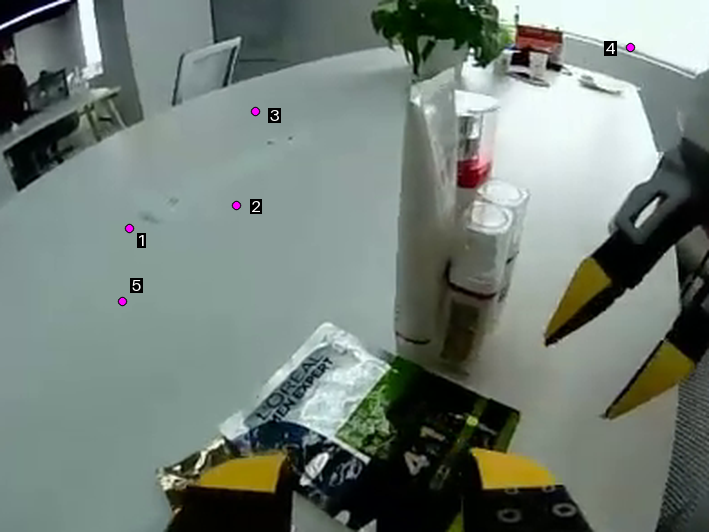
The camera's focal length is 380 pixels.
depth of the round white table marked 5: 33 cm
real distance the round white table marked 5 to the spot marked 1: 15 cm
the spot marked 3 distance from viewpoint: 79 cm
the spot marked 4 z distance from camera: 158 cm
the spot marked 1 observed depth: 44 cm
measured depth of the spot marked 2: 45 cm
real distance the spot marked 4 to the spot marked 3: 226 cm
